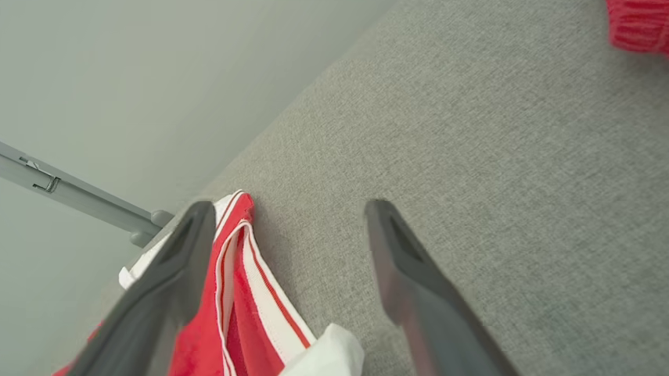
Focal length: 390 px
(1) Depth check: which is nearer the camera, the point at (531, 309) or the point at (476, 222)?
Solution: The point at (531, 309), by the look of it.
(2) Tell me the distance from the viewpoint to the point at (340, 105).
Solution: Looks like 287mm.
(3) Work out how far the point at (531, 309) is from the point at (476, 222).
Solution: approx 41mm
